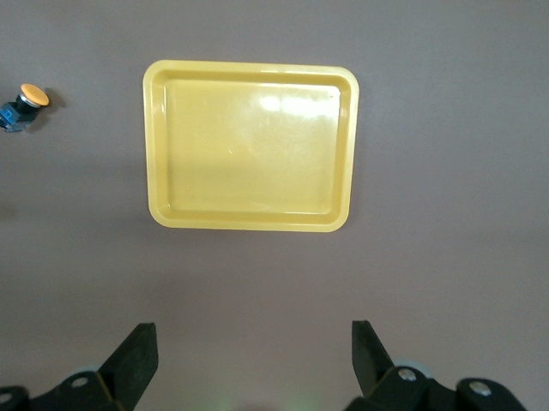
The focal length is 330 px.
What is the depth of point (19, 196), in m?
0.574
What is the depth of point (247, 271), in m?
0.604
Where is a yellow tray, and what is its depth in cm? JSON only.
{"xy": [249, 145], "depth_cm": 55.4}
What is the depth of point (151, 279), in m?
0.608
